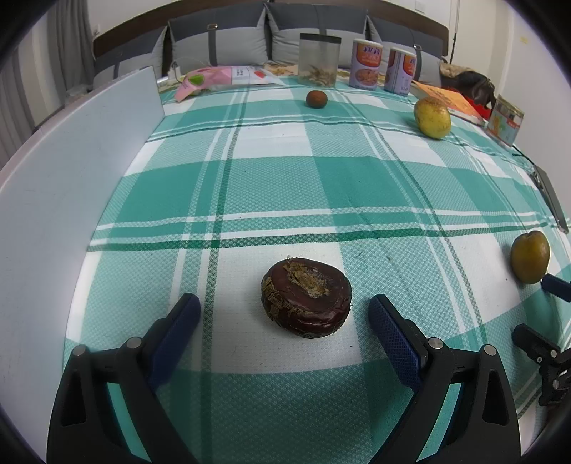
Reading the image from left to right, which do you come to first, the yellow-green fruit at (431, 113) or the dark brown fruit at (306, 295)?
the dark brown fruit
Which statement about distance from the camera is true: the yellow-green fruit at (431, 113) is nearer or the dark brown fruit at (306, 295) is nearer?
the dark brown fruit is nearer
Which word wrongly describes where the dark brown fruit at (306, 295) is relative to the yellow-green fruit at (431, 113), right or left?
right
If you read the image row by row starting at the bottom edge, which of the yellow-green fruit at (431, 113) or the dark brown fruit at (306, 295) comes up first?
the dark brown fruit
